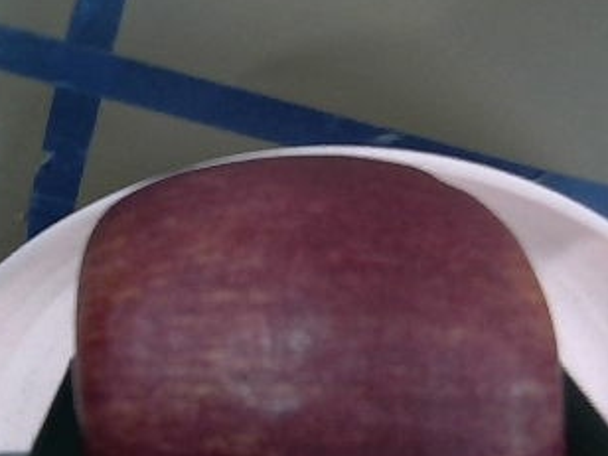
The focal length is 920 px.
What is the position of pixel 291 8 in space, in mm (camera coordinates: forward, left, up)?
(185, 3, 44)

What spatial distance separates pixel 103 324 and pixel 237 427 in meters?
0.023

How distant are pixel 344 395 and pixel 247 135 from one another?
0.090m

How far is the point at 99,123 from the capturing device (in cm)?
19.4

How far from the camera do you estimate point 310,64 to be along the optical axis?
0.627 feet

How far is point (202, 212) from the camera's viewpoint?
0.129m

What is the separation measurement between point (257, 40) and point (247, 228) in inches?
2.88

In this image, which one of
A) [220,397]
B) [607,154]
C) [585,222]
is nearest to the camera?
[220,397]

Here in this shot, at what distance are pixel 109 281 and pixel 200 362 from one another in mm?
19

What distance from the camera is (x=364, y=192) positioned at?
0.132 meters

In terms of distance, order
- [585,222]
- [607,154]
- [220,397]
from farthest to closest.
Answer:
[607,154]
[585,222]
[220,397]

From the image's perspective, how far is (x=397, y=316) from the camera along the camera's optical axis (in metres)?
0.122

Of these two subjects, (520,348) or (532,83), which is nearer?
(520,348)

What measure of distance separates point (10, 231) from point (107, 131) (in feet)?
0.110

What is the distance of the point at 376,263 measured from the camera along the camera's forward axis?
0.124m

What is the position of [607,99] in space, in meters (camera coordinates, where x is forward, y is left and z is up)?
(0.199, -0.064, 0.027)

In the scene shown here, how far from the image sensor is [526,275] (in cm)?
13.6

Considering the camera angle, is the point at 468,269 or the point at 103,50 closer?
the point at 468,269

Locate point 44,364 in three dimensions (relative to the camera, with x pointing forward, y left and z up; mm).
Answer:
(209, 59, -31)

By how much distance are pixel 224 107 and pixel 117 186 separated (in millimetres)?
30

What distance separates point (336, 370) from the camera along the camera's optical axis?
119 mm

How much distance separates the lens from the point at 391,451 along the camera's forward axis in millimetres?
119

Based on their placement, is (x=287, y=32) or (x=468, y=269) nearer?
(x=468, y=269)
